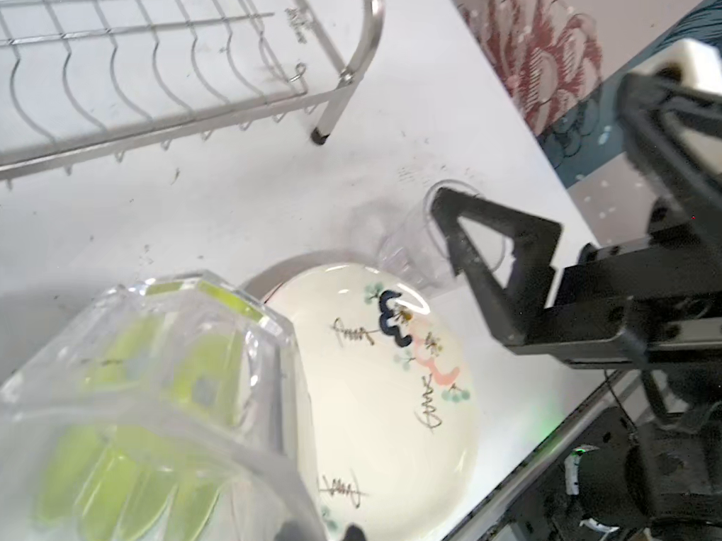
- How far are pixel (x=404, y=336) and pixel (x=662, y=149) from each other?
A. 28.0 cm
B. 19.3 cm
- A.
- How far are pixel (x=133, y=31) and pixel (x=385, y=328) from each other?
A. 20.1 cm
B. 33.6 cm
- B.
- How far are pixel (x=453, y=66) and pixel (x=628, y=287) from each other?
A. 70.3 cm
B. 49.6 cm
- B.
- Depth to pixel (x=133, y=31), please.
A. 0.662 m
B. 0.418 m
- B.
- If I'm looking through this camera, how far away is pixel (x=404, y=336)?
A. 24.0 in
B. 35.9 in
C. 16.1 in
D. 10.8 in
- C.
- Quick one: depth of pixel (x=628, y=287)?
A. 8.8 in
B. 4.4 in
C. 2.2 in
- A.
